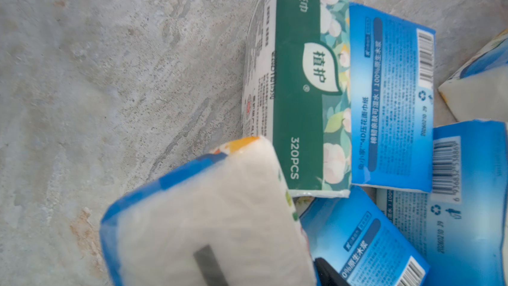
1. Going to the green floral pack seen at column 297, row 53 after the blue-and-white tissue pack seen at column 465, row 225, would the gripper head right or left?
left
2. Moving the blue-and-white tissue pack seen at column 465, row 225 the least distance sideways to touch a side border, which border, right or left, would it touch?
right
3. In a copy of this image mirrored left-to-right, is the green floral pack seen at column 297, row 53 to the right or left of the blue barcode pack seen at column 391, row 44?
right
